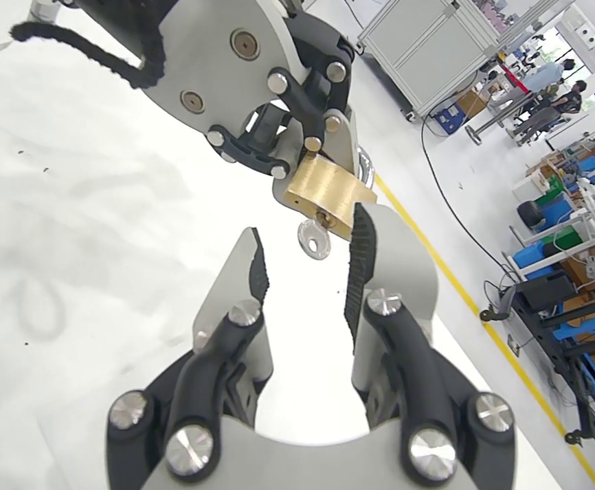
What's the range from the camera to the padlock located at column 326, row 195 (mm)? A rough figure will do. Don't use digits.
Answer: one hundred fifty-seven millimetres
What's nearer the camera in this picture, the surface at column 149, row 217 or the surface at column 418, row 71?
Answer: the surface at column 149, row 217
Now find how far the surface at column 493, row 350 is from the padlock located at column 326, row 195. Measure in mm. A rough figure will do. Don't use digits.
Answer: two thousand two hundred four millimetres
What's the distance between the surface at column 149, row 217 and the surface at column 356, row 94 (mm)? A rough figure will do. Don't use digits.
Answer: two thousand six hundred twenty-eight millimetres
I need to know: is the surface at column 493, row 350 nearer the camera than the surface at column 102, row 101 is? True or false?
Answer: false
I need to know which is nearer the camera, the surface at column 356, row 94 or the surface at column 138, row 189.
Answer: the surface at column 138, row 189
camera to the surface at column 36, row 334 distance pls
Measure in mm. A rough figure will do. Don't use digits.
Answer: two hundred eighteen millimetres
